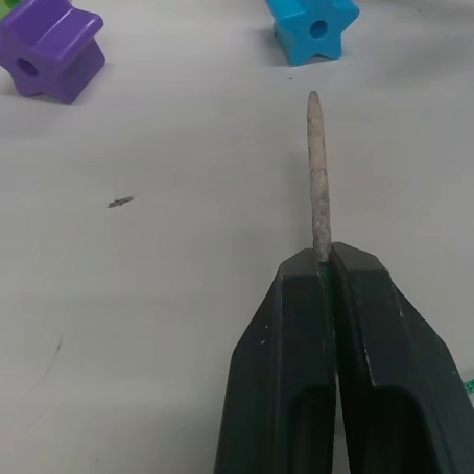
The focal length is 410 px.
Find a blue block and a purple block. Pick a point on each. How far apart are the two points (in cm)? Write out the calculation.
Blue block: pixel (311, 8), depth ~ 15.0 cm
Purple block: pixel (44, 43), depth ~ 14.0 cm
Offset in the image plane ~ 9.4 cm
Depth offset = 15.0 - 14.0 = 1.0 cm
Straight-line distance = sqrt(offset in the image plane**2 + depth offset**2) = sqrt(9.4**2 + 1.0**2) = 9.5 cm
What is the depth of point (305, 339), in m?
0.063
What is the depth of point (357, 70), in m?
0.167
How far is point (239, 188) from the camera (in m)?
0.125
